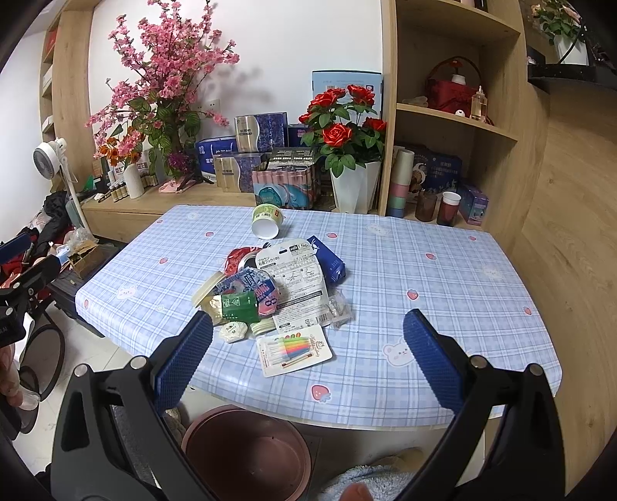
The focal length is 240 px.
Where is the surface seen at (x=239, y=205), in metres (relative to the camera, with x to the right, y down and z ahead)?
(-0.266, -0.160, 0.876)

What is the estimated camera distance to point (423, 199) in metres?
0.733

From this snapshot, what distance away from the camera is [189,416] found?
1.985 ft

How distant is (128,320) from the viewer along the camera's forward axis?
1.255 feet

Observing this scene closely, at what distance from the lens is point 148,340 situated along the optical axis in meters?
0.352

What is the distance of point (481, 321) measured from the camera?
374 millimetres

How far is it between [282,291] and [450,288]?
1.196 feet

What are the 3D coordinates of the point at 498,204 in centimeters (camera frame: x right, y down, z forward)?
(65.0, -14.7, 61.6)

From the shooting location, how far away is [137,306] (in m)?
0.415

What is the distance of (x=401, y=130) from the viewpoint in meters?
0.840

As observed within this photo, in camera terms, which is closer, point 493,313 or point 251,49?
point 493,313

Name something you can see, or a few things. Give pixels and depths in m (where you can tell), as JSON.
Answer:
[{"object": "tipped green-and-white cup", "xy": [266, 221], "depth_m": 0.589}, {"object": "brown bin", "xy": [247, 451]}, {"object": "white packaging card", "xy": [297, 281], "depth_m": 0.419}, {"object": "pen pack", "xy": [295, 350], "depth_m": 0.359}, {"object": "rose vase", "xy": [347, 154], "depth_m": 0.606}, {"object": "table", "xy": [424, 277], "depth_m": 0.492}]

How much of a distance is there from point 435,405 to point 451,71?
39.72 inches

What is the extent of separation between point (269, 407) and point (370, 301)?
0.269 m

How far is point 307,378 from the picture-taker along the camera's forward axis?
31.8 centimetres

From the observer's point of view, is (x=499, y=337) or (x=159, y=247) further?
(x=159, y=247)

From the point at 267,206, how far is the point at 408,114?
0.694 metres

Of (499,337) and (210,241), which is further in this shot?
(210,241)
